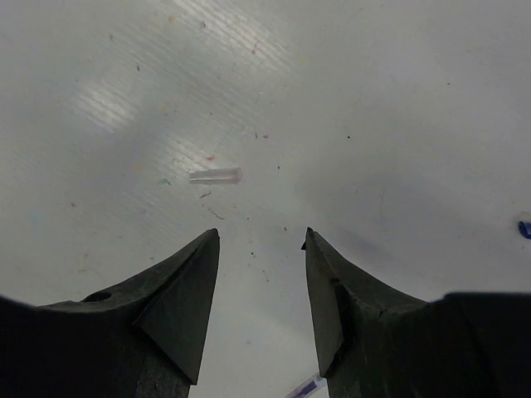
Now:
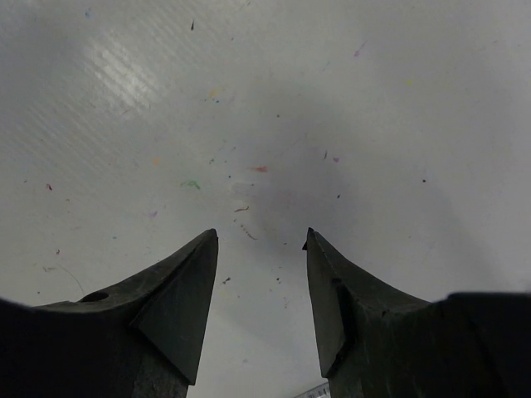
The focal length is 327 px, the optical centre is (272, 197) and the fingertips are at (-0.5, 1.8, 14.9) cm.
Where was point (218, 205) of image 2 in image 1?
[186, 194]
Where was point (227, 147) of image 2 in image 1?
[181, 146]
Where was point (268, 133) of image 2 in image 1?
[207, 128]
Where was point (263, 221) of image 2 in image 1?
[224, 202]
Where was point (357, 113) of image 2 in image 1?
[269, 95]
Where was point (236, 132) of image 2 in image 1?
[185, 133]
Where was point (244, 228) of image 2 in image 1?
[211, 210]
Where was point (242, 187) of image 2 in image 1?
[200, 176]
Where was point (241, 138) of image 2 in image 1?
[189, 137]
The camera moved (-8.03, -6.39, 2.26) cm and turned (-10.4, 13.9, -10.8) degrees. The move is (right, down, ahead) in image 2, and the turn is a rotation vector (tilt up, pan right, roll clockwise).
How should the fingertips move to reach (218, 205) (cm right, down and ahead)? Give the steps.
Same point in image 1: (186, 194)
Lens distortion: small
With the camera's turn undone = (186, 194) rotated by (10.4, -13.9, 10.8) degrees = (99, 104)
Disparity in x = 99 - 218 = -119 px
Pixels from centre = 99 - 272 = -173 px
Depth = (focal length * move right - pixels from centre * move ahead) / disparity = (327 * (-8.03) - (-173) * 2.26) / (-119) = (-2625.81 - (-390.98)) / (-119) = -2234.83 / (-119) = 18.8 cm
Right of the camera = (x - centre x) * depth / focal length = (218 - 272) * 18.8 / 327 = -3.1 cm
Down from the camera = (y - centre y) * depth / focal length = (205 - 197) * 18.8 / 327 = 0.5 cm
Offset = (right, down, depth) - fingertips = (-3.1, 0.5, 18.8) - (-0.5, 1.8, 14.9) = (-2.6, -1.3, 3.9) cm
Between the fingers? no
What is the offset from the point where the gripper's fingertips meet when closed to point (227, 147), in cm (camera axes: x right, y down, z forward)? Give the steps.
Same point in image 1: (181, 146)
Lens distortion: small
With the camera's turn undone = (181, 146) rotated by (10.4, -13.9, 10.8) degrees = (99, 46)
Disparity in x = 99 - 227 = -128 px
Pixels from centre = 99 - 272 = -173 px
Depth = (focal length * move right - pixels from centre * move ahead) / disparity = (327 * (-8.03) - (-173) * 2.26) / (-128) = (-2625.81 - (-390.98)) / (-128) = -2234.83 / (-128) = 17.5 cm
Right of the camera = (x - centre x) * depth / focal length = (227 - 272) * 17.5 / 327 = -2.4 cm
Down from the camera = (y - centre y) * depth / focal length = (147 - 197) * 17.5 / 327 = -2.7 cm
Offset = (right, down, depth) - fingertips = (-2.4, -2.7, 17.5) - (-0.5, 1.8, 14.9) = (-1.9, -4.5, 2.6) cm
Between the fingers? no
